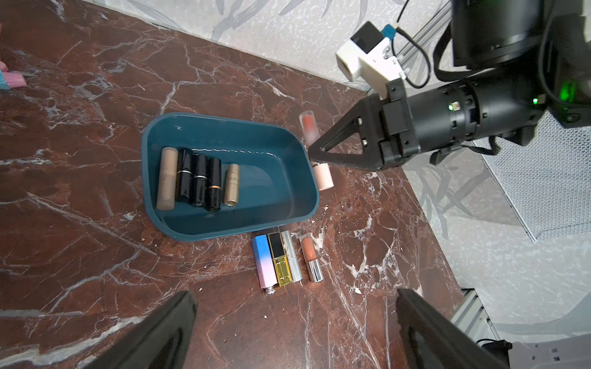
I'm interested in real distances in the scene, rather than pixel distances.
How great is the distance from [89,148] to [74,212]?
8.1 cm

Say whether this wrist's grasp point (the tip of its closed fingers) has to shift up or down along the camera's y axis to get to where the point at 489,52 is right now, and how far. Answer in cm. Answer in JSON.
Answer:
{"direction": "up", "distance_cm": 14.9}

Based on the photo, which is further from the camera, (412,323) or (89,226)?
(89,226)

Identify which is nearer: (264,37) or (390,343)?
(390,343)

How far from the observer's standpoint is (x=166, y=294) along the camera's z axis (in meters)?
0.248

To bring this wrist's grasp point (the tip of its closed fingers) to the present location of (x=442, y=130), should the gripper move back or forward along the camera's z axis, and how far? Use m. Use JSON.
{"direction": "forward", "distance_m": 0.095}

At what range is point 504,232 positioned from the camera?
0.569m

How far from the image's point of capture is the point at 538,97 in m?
0.168

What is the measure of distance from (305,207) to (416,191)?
0.571 meters

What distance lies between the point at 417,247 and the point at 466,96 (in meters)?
0.488

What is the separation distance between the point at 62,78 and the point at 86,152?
11.2 centimetres

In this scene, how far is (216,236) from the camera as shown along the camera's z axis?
240mm

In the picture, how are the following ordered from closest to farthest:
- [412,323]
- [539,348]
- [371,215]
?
[412,323], [539,348], [371,215]

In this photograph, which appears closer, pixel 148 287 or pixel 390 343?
pixel 148 287

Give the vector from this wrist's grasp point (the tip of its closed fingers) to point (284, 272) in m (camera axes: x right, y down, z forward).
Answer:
(-0.014, 0.077, 0.220)

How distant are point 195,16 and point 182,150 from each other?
32.5cm

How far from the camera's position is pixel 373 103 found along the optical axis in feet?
0.651

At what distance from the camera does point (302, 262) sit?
362 mm

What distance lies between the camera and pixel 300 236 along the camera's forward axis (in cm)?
38.2

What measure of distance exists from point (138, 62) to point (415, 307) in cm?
47.6

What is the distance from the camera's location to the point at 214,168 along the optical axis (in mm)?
323

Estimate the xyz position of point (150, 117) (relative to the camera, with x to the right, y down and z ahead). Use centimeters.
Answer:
(-22.5, -9.7, 32.5)

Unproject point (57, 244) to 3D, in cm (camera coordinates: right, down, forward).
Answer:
(-24.9, 6.0, 21.7)

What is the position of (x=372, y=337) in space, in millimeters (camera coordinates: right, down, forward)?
(142, 262, 374)

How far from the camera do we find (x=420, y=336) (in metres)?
0.077

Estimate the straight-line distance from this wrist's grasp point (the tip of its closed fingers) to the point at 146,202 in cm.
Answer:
20.1

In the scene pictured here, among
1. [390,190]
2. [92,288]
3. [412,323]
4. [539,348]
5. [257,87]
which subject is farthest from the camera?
[390,190]
